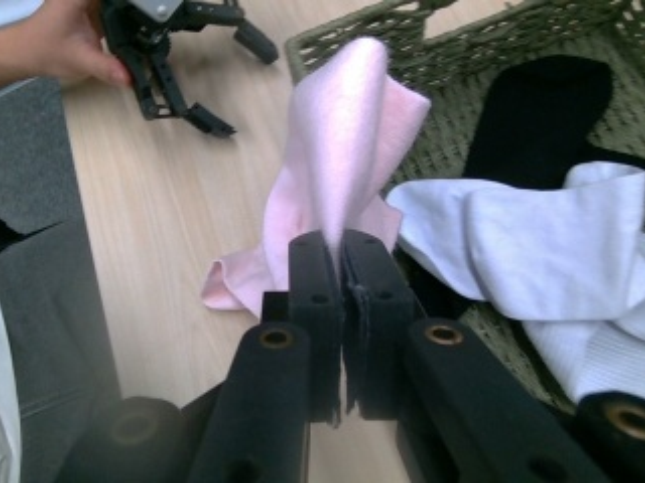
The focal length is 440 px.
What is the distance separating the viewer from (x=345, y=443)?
0.986ft

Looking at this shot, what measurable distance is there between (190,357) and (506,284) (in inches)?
8.90

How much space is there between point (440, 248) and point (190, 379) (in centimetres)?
20.3

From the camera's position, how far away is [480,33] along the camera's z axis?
0.306m

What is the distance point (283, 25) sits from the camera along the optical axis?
40.2cm

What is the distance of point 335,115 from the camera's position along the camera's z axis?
117mm

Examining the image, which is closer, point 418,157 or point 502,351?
point 502,351

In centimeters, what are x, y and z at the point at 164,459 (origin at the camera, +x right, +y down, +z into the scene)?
(-1.9, 2.6, 5.0)

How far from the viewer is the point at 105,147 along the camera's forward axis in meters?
0.385

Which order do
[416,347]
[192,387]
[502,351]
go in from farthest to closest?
1. [192,387]
2. [502,351]
3. [416,347]

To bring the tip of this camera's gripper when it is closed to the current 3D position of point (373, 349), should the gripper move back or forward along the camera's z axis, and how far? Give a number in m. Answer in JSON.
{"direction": "back", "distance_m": 0.032}

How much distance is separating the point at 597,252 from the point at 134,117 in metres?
0.377

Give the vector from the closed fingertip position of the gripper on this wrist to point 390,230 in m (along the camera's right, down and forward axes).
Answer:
(0.025, -0.011, 0.061)

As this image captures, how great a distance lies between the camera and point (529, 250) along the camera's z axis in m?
0.277

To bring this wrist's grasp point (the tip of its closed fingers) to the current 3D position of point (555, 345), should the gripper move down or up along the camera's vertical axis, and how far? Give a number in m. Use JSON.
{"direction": "down", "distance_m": 0.056}

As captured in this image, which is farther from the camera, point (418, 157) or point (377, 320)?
point (418, 157)

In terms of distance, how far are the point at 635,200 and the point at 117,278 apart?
0.362 metres

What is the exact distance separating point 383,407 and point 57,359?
417 mm

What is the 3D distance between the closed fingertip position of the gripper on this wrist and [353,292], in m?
0.027

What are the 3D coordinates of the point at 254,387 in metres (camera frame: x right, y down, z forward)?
(-0.009, 0.020, 0.059)

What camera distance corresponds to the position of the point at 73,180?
1138 mm

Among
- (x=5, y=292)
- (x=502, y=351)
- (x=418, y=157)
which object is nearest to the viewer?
(x=502, y=351)

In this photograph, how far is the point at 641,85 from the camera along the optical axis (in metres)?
0.338

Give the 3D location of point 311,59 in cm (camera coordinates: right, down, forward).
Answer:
(-0.7, -11.3, 27.0)

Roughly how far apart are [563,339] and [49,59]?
42.2 cm

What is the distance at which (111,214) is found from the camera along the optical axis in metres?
0.366

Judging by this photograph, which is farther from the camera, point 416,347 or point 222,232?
point 222,232
